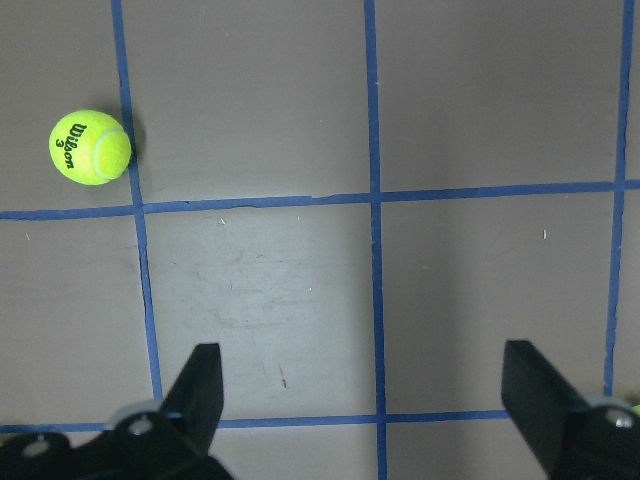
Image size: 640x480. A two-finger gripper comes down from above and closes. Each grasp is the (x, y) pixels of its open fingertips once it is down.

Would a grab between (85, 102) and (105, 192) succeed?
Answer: Yes

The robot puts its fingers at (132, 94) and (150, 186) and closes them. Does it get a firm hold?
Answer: No

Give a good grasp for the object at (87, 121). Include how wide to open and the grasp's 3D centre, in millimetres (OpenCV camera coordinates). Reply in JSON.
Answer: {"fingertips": [[94, 98], [97, 196]], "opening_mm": 88, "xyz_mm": [-214, -83, 428]}

